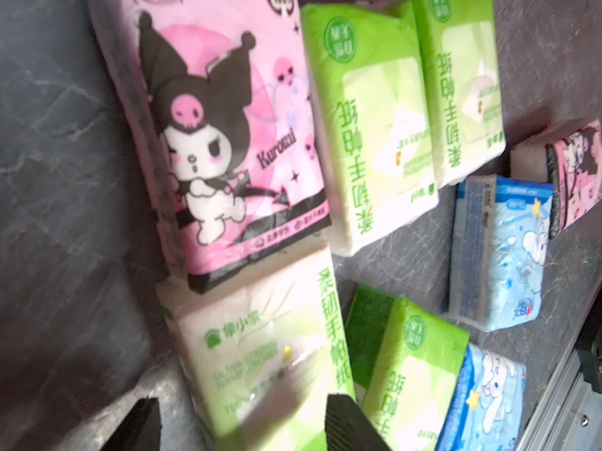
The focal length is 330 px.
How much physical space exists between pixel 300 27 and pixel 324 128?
27 mm

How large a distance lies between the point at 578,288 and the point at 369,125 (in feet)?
1.05

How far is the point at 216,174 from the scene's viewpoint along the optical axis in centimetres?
8.0

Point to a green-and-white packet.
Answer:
(256, 360)

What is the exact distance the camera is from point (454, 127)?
0.467 ft

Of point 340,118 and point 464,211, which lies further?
point 464,211

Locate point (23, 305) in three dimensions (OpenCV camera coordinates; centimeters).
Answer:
(-7.4, 2.0, 7.8)

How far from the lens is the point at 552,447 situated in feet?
1.08

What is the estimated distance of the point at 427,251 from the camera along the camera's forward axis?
0.631 feet

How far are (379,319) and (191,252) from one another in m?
0.09

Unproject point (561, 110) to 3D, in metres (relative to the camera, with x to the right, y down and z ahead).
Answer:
(0.185, -0.078, 0.280)

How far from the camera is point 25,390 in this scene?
0.08 metres

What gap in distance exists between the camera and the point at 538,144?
8.51 inches

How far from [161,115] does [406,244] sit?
13.9 centimetres

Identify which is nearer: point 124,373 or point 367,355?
point 124,373

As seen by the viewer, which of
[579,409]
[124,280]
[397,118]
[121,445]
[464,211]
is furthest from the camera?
[579,409]

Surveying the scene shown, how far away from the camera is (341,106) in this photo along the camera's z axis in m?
0.10

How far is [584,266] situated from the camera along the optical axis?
0.34 m
